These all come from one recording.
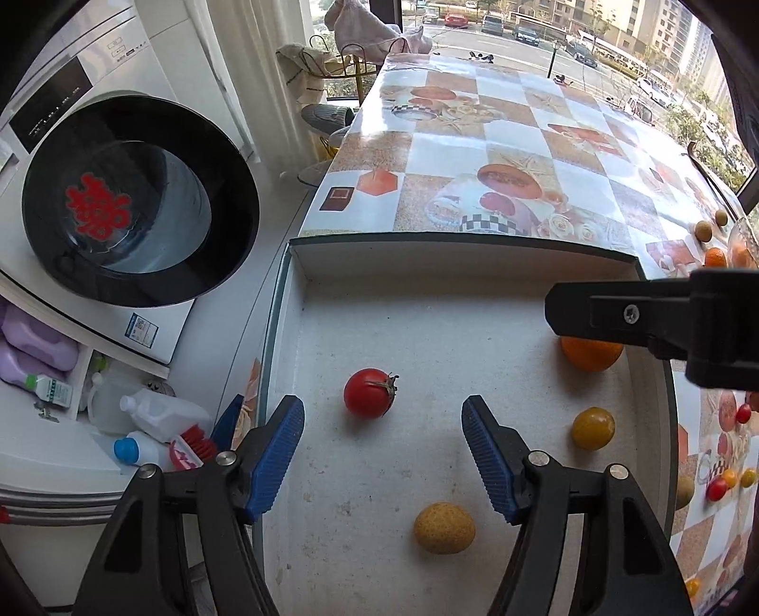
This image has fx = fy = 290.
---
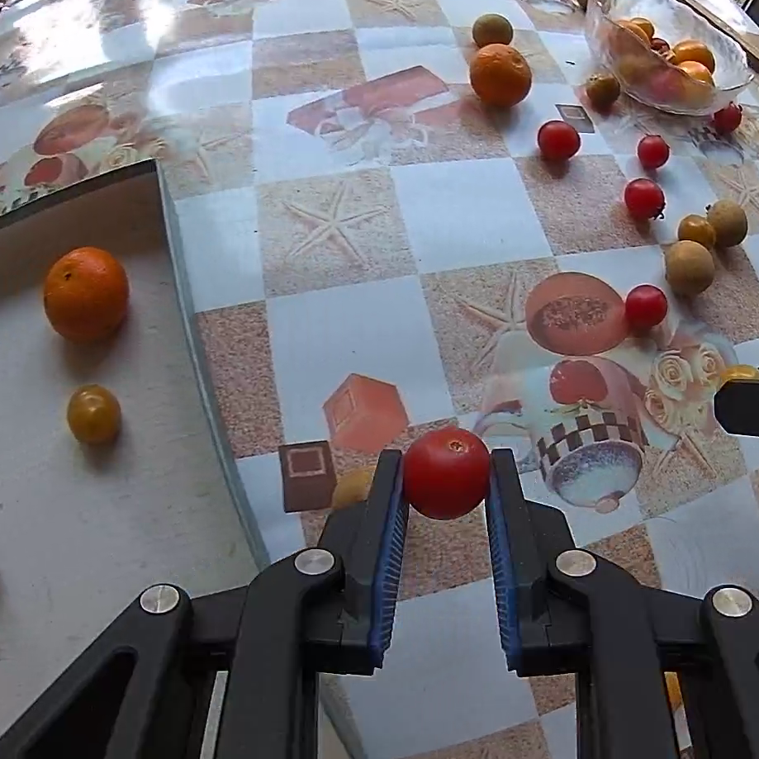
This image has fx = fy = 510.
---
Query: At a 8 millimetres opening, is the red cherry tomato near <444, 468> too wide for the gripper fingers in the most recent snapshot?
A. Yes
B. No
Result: A.
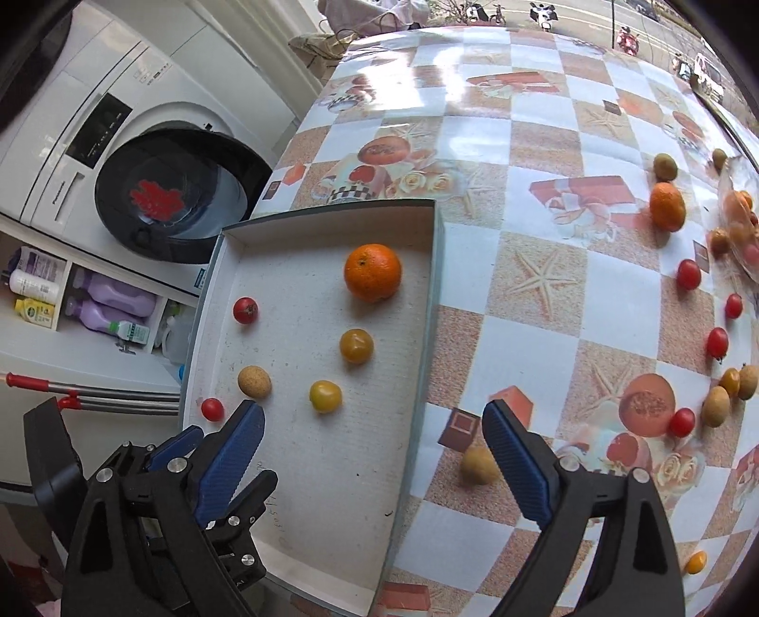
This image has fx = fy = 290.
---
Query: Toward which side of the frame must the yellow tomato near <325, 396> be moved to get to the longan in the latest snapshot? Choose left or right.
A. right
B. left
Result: A.
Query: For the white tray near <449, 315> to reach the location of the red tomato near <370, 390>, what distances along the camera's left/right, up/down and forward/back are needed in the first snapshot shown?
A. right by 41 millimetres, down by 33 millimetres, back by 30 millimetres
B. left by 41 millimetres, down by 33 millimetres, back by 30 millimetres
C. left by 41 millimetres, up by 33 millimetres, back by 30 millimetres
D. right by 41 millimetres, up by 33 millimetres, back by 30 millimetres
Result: B.
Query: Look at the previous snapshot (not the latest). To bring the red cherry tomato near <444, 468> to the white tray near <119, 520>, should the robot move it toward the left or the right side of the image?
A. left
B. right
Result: A.
